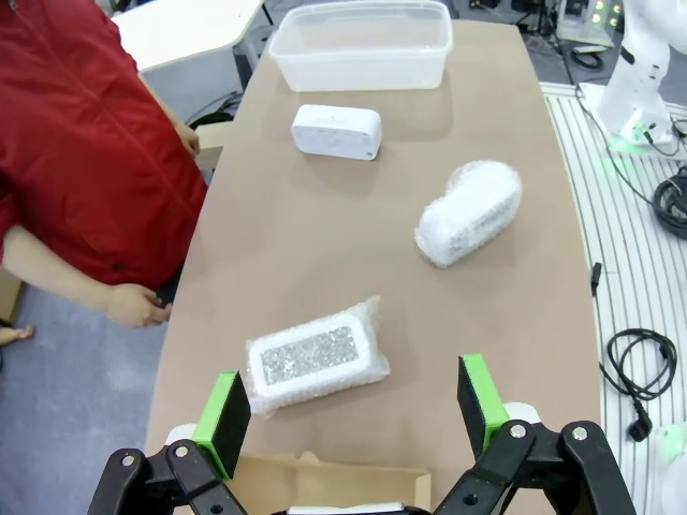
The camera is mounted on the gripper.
1. Is the spot at column 488, row 455 farther from the camera than the spot at column 132, row 284, or is it the other way around?
the spot at column 132, row 284
2. How far does the camera sit from the spot at column 397, row 433?
16.8in
3. need distance the spot at column 188, row 107 to the spot at column 397, row 433
92.8in
4. I'd like the distance from the camera to the spot at column 188, row 107.
85.9in
5. I want to know how far the spot at column 159, row 338 is from the camera.
60.2in
6. Between the spot at column 284, row 108 and the spot at column 174, row 483, which is further from where the shot was taken?
the spot at column 284, row 108
7. What distance is there between the spot at column 284, row 108 and the spot at column 159, row 338?
48.8in
8. The spot at column 174, row 483 and the spot at column 132, row 284: distance?
25.0in
